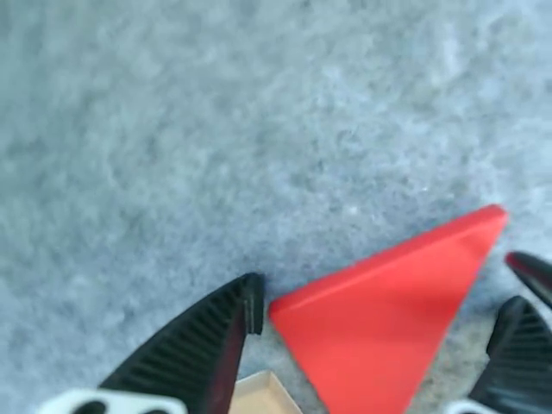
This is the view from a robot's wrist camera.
the point at [177, 94] compared to the tray @ [260, 392], nearer ... The point at [177, 94]
the red triangle @ [379, 331] depth beyond the point at [525, 38] ... 0.023 m
the point at [383, 203] camera range ... 0.106 m
depth of the point at [390, 220] ... 0.107 m
Euclidean the tray @ [260, 392]–the red triangle @ [379, 331] ... 0.048 m
range the point at [525, 38] to the point at [292, 162] ... 0.062 m
distance camera to the point at [402, 330] ... 0.112 m
the point at [298, 47] z-depth ... 0.095 m
